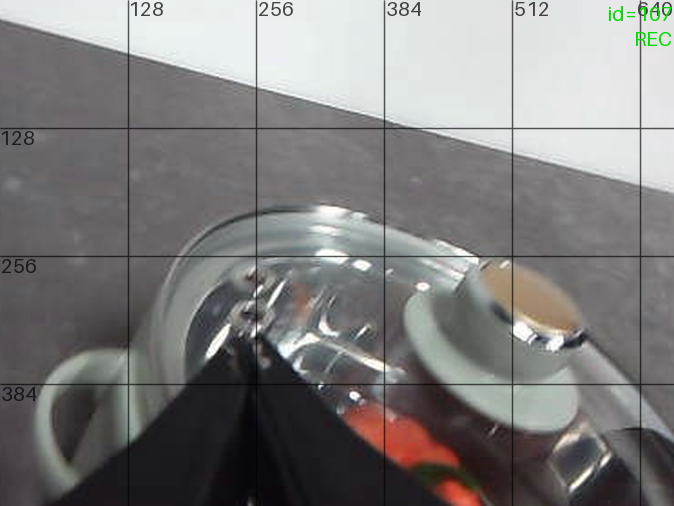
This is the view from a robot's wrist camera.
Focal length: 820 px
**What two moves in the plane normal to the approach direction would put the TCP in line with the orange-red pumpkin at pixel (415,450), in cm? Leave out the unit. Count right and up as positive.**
+6.6, -13.5

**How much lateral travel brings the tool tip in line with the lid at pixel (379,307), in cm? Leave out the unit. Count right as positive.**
+6.7

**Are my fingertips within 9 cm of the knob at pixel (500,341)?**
no

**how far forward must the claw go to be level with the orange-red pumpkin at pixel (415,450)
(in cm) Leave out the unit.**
15.4

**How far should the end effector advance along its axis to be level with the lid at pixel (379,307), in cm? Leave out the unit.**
25.3

